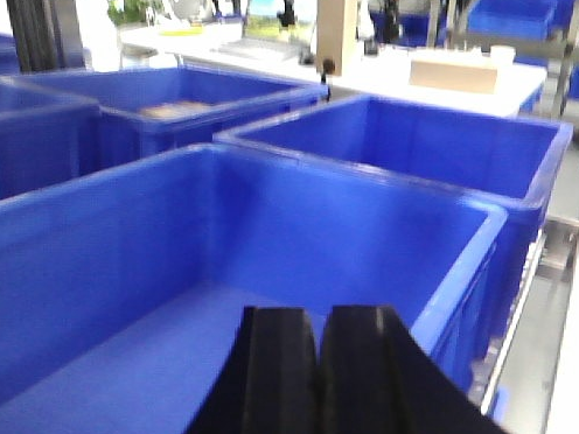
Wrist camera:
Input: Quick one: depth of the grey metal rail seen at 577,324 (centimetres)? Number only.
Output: 59.3
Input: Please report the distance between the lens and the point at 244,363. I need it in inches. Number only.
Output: 3.9
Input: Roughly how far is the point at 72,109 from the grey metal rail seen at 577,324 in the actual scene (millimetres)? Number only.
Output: 581
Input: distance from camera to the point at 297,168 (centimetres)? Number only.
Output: 54.7
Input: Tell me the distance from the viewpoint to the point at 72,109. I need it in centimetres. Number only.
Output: 63.6
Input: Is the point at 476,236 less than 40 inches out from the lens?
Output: Yep
